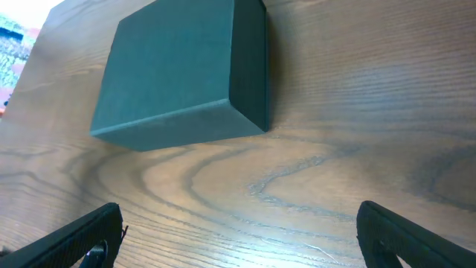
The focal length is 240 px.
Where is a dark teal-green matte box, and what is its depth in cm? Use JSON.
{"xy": [184, 96], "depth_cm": 22.5}
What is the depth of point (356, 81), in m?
0.236
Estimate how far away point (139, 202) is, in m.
0.332
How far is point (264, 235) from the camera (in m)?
0.234
